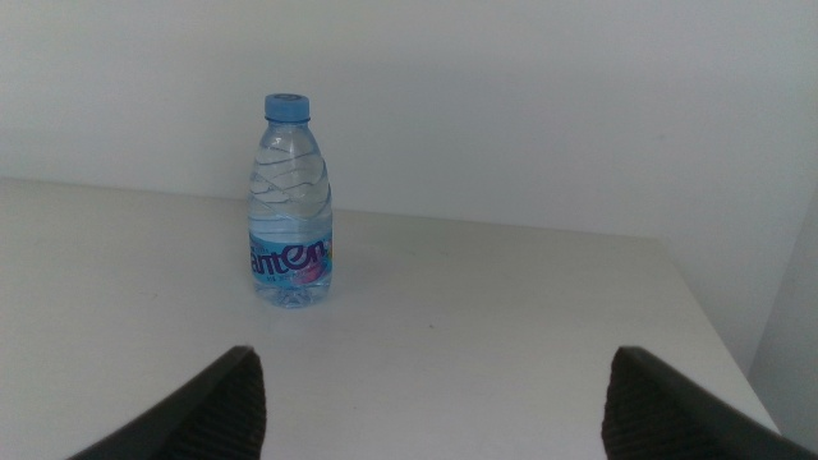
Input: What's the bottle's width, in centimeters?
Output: Close to 6.4 cm.
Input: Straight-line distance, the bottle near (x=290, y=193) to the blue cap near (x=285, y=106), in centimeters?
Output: roughly 6.5 cm
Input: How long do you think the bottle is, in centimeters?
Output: around 17.1 cm
